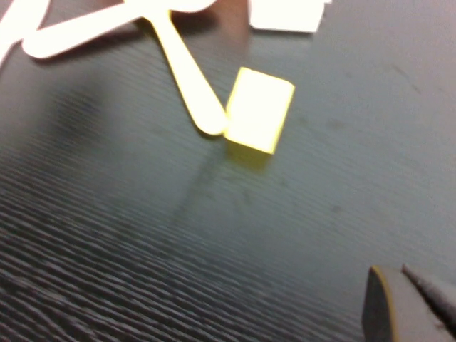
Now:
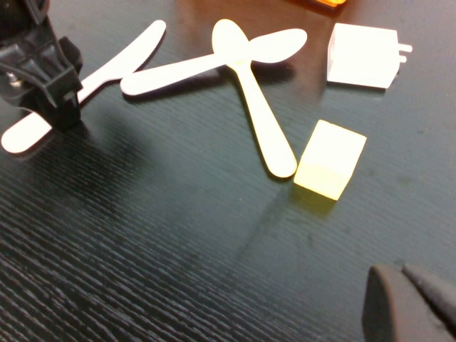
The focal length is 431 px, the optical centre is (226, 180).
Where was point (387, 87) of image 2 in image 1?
[314, 31]
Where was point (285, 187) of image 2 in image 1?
[217, 144]
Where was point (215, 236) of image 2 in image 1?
[148, 203]
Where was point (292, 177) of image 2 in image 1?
[223, 132]
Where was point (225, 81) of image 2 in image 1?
[144, 35]
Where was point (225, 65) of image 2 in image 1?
[141, 17]
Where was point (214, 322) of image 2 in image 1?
[154, 290]
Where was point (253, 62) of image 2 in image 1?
[172, 12]
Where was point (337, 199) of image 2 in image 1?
[271, 152]
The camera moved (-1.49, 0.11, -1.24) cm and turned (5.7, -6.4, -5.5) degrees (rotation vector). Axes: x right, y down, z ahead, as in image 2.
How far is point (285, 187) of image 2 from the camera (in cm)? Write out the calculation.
Match in image 1: (217, 144)
Lens distortion: small
Without the rotation = (217, 144) rotated by (-5.7, 6.4, 5.5) degrees = (267, 188)
Disparity in x = 267 - 285 = -18 px
Pixels from centre = 267 - 226 = 41 px
Depth = (focal length * move right - pixels from centre * move ahead) / disparity = (431 * (-1.49) - 41 * (-1.24)) / (-18) = (-642.19 - (-50.84)) / (-18) = -591.35 / (-18) = 32.9 cm
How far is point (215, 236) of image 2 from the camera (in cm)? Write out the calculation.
Match in image 1: (148, 203)
Lens distortion: small
Without the rotation = (148, 203) rotated by (-5.7, 6.4, 5.5) degrees = (193, 240)
Disparity in x = 193 - 215 = -22 px
Pixels from centre = 193 - 226 = -33 px
Depth = (focal length * move right - pixels from centre * move ahead) / disparity = (431 * (-1.49) - (-33) * (-1.24)) / (-22) = (-642.19 - 40.92) / (-22) = -683.11 / (-22) = 31.1 cm
